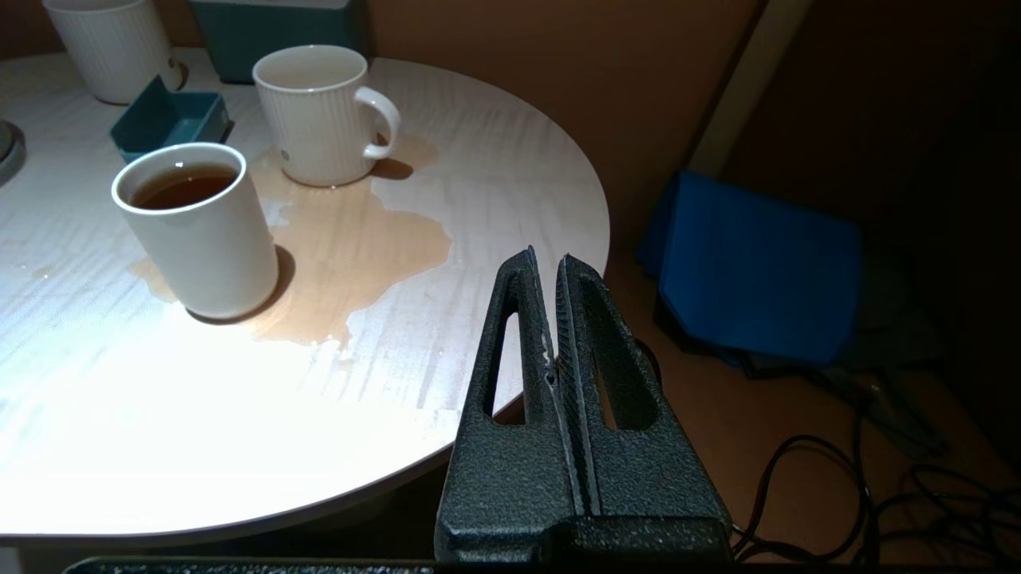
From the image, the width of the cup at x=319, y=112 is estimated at 10 centimetres.
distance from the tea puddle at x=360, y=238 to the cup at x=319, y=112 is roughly 11 centimetres
